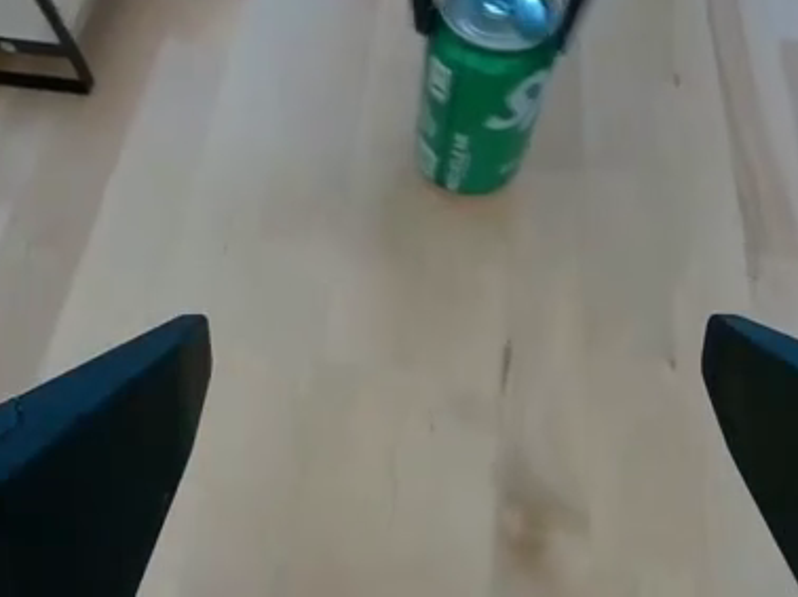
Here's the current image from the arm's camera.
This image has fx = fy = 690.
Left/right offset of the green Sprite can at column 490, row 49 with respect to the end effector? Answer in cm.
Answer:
Right by 3.7 centimetres
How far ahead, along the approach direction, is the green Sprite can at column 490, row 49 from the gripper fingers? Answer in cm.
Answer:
About 22.4 centimetres
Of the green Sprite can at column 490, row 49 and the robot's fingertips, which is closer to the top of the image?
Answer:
The green Sprite can at column 490, row 49
